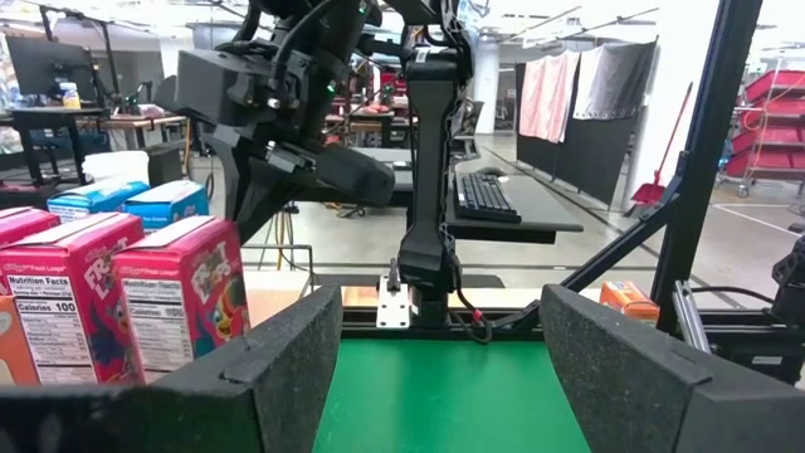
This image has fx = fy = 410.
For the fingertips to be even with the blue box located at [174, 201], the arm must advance 9in.
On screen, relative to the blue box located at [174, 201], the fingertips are lower.
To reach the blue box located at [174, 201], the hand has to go left.
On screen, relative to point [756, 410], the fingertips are higher.
